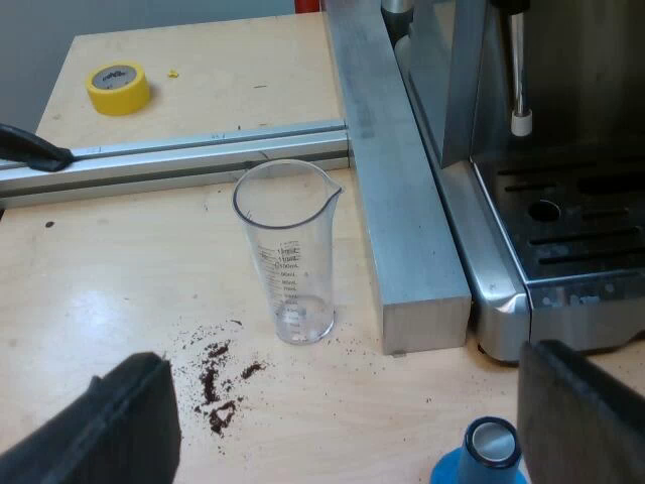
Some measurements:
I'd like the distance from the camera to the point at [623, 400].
90 mm.
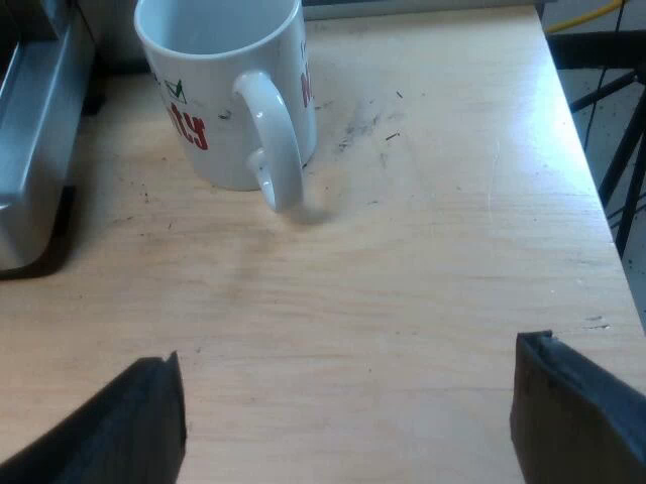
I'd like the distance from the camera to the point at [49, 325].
319 mm.
